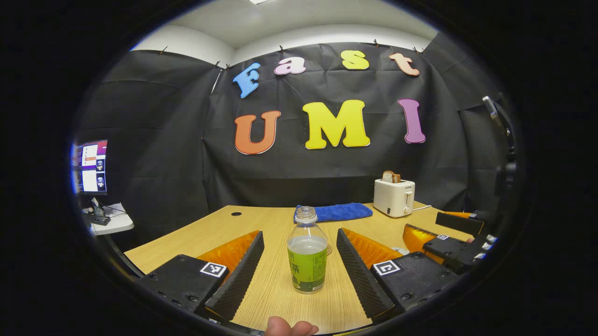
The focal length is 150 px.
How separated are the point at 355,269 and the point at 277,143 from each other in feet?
2.41

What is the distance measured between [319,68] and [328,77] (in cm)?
12.1

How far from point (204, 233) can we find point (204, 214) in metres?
0.42

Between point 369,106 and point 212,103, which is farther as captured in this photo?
point 212,103

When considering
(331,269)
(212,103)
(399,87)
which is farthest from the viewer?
(212,103)

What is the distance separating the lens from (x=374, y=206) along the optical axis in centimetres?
62.2

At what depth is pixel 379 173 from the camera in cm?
66.2

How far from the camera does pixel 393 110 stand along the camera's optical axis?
634mm

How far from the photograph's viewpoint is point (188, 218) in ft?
2.17

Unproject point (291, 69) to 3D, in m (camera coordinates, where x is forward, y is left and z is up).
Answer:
(0.781, 0.051, 0.773)

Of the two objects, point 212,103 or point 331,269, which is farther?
point 212,103

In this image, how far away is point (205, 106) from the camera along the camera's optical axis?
31.68 inches

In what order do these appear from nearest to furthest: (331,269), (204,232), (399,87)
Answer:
(331,269) → (204,232) → (399,87)

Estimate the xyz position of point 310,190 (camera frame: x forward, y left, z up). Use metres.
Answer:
(0.717, -0.056, -0.106)

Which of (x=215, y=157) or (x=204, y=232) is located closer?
(x=204, y=232)

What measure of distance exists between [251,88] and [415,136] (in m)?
1.08

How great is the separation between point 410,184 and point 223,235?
70.7 centimetres

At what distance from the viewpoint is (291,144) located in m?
0.74

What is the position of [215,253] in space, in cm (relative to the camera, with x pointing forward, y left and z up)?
(8.6, 6.5, -7.3)

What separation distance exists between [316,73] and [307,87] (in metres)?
0.16

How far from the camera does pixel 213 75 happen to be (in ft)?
2.73

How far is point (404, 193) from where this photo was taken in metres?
0.45

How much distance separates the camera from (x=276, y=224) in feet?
1.75
